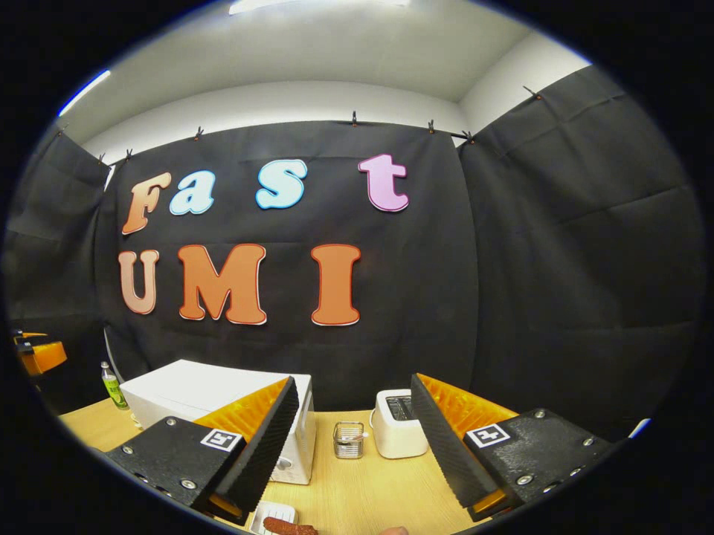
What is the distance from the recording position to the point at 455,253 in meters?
0.811

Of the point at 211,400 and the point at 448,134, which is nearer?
the point at 211,400

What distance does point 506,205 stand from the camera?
2.365 feet

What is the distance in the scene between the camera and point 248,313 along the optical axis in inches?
27.23

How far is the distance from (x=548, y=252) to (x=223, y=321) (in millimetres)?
1073

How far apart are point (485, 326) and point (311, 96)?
1471mm

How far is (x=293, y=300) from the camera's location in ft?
2.351

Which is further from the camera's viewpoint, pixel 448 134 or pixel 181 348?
pixel 448 134

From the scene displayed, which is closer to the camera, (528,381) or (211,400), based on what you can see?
(211,400)

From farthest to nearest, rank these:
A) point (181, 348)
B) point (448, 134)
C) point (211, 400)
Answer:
1. point (448, 134)
2. point (181, 348)
3. point (211, 400)

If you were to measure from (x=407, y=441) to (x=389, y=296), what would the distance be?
19.68 inches

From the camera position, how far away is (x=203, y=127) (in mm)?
808

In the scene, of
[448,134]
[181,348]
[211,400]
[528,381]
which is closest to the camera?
[211,400]

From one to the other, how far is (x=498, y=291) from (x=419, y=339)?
341 mm

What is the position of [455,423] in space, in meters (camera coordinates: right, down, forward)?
(0.049, 0.085, 0.084)

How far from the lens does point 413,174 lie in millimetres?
851

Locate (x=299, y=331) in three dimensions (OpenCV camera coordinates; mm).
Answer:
(-180, 226, 706)

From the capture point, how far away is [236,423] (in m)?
0.080

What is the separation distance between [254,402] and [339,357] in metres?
0.651

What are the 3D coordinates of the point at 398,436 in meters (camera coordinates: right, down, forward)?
(0.090, 0.399, 0.373)

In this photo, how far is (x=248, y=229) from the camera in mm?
728

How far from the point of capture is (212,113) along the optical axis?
32.54 inches

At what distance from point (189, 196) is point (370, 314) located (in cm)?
83.9
